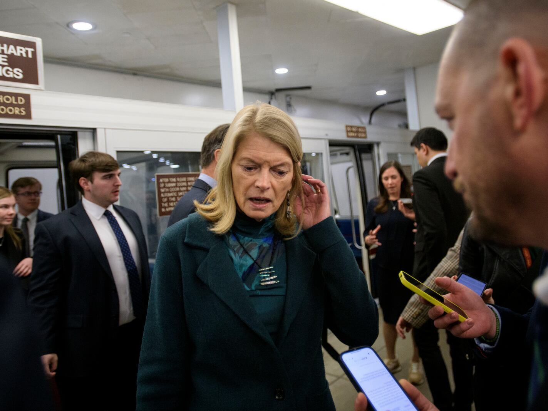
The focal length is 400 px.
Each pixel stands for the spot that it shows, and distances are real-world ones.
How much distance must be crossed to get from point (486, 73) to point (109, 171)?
8.63 ft

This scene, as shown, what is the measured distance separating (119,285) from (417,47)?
5573 millimetres

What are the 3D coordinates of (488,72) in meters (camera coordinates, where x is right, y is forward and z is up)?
(0.30, 0.56, 0.18)

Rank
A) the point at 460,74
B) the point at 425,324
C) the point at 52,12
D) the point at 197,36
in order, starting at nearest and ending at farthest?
the point at 460,74 → the point at 425,324 → the point at 52,12 → the point at 197,36

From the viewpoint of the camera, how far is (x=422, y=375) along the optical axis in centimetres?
373

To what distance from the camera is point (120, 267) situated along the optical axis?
2.70 meters

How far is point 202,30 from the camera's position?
466cm

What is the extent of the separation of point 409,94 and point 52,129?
6.22 meters

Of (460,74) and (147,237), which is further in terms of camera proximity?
(147,237)

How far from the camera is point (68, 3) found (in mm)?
3746

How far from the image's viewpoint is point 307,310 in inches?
53.6

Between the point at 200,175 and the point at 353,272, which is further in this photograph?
the point at 200,175

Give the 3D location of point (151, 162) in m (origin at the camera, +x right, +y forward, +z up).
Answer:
(-1.06, 3.40, 0.37)

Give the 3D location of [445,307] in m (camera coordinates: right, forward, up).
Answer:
(0.50, 1.17, -0.30)

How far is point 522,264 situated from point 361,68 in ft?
19.1

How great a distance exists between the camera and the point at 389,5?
13.4 ft

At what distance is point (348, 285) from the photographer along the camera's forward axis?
1.35m

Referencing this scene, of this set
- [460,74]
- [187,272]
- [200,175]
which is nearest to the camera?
[460,74]

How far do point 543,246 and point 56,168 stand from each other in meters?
6.35

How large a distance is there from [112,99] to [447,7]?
3.60m

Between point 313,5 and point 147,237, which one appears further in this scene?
point 313,5

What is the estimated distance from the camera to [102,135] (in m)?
3.06

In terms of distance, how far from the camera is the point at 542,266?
47.1 inches
